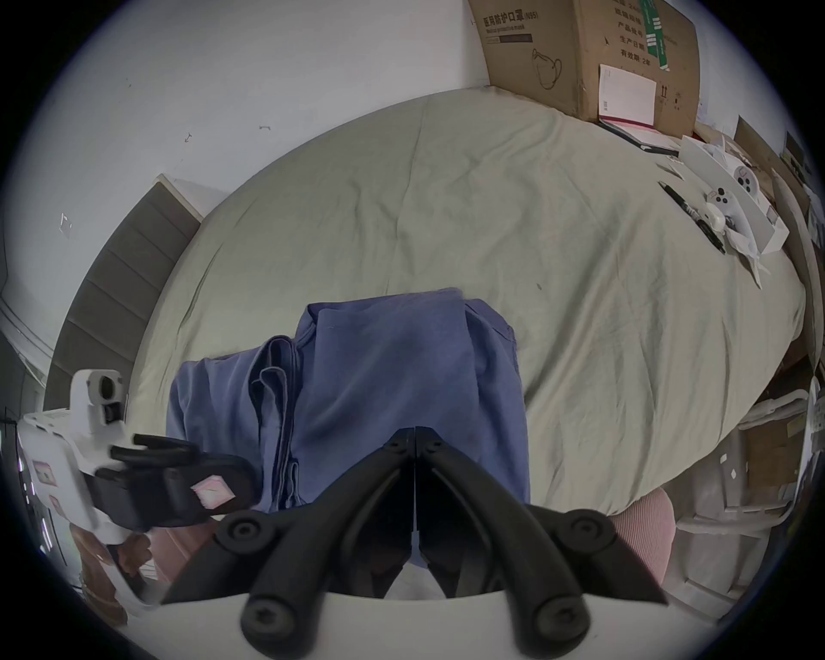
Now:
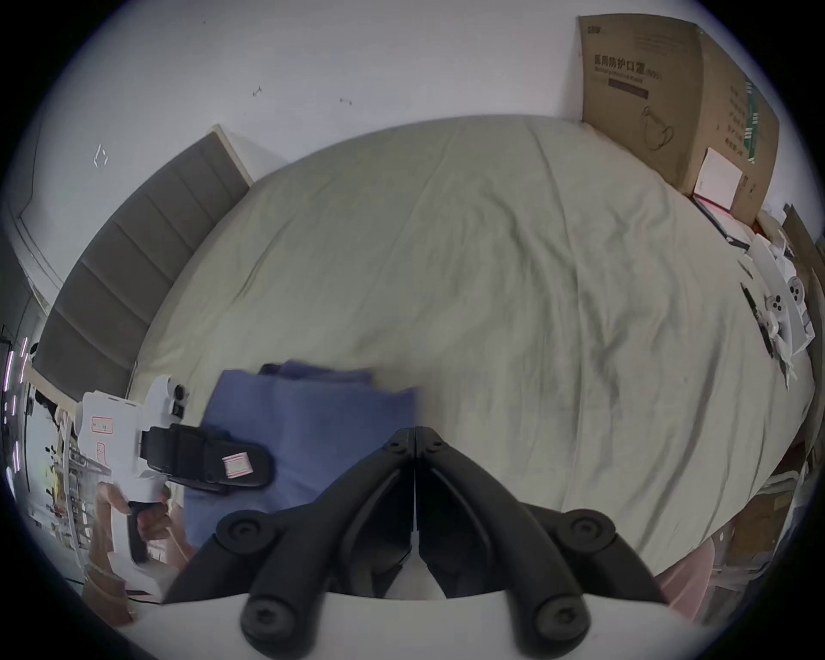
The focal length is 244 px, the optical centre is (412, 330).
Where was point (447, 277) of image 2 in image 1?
[299, 260]
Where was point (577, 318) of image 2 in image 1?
[390, 259]
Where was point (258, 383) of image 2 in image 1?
[193, 371]
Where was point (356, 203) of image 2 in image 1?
[262, 219]
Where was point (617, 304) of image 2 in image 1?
[440, 235]
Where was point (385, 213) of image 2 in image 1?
[276, 222]
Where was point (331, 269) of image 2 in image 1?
[237, 278]
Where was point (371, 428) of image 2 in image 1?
[237, 378]
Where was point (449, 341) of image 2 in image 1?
[291, 307]
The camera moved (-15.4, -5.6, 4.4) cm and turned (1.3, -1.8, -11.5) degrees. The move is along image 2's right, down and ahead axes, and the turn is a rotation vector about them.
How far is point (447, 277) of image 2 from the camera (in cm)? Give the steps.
In image 1: (299, 260)
Lens distortion: too large to triangulate
Depth by eye: about 25.2 cm
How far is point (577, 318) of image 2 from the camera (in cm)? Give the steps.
In image 1: (390, 259)
Lens distortion: too large to triangulate
Depth by eye: about 19.4 cm
